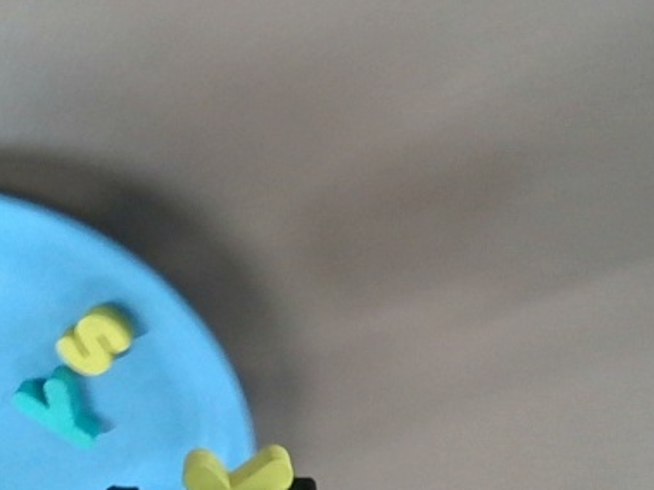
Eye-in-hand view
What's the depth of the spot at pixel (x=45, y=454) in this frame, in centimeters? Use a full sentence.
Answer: The distance from the camera to the spot at pixel (x=45, y=454) is 25cm.
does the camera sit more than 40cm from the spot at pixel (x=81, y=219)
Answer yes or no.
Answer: no
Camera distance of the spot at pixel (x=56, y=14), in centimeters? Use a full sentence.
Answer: From the viewpoint of this photo, the spot at pixel (x=56, y=14) is 19cm away.
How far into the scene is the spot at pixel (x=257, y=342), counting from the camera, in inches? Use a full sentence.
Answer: Looking through the camera, the spot at pixel (x=257, y=342) is about 9in away.
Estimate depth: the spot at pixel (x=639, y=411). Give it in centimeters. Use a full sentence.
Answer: Along the camera's viewing axis, the spot at pixel (x=639, y=411) is 25cm out.
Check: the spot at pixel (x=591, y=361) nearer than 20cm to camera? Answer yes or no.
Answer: no
